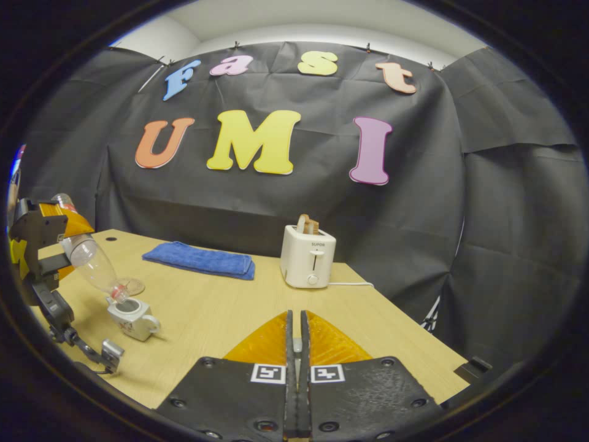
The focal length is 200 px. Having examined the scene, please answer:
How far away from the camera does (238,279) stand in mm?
545

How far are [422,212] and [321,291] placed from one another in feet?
1.68

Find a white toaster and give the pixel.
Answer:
(308, 256)

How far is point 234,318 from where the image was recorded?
0.34m

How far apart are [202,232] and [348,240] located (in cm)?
59.4

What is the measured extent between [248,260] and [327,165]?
1.559ft

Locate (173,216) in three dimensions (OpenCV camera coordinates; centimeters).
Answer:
(-52.5, -3.5, 77.5)

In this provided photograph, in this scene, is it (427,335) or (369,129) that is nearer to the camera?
(427,335)

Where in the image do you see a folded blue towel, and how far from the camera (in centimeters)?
(200, 260), 55.8 centimeters

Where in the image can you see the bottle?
[91,267]

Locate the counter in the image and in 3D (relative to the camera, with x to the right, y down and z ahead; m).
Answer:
[248, 307], at (-0.100, 0.209, 0.393)

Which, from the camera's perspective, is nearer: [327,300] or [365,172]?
[327,300]

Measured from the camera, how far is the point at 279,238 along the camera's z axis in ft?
2.55

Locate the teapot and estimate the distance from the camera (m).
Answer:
(132,318), 0.170 m

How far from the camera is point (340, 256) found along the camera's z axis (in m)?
0.79

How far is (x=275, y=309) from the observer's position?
400mm

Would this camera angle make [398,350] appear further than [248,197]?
No

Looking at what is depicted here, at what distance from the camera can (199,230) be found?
78.4cm

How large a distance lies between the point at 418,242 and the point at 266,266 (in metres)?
0.59

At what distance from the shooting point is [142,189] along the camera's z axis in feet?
2.48

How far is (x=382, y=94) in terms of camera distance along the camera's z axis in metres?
0.65

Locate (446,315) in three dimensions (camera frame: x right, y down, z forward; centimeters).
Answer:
(62.3, 40.9, 55.5)
